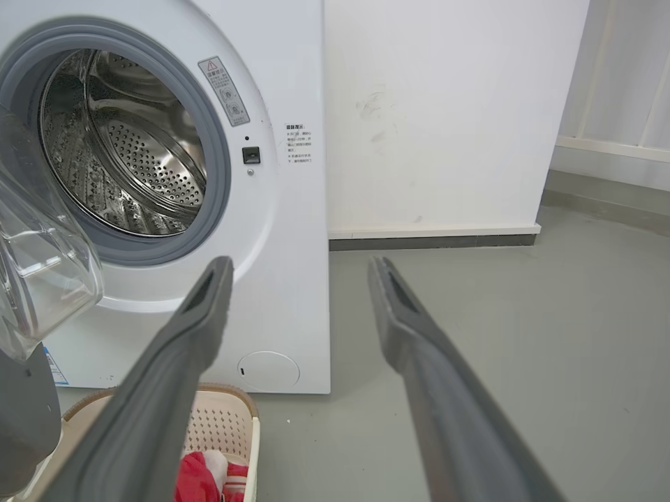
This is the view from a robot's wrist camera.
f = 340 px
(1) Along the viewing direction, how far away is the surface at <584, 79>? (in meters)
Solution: about 1.301 m
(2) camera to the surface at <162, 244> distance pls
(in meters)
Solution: about 0.532 m
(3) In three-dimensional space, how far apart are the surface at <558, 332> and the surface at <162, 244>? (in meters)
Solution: about 0.881 m
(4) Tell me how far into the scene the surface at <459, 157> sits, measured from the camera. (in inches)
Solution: about 41.0 in
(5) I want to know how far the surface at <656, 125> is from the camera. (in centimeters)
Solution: about 131.0 cm
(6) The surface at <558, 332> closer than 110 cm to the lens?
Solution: yes
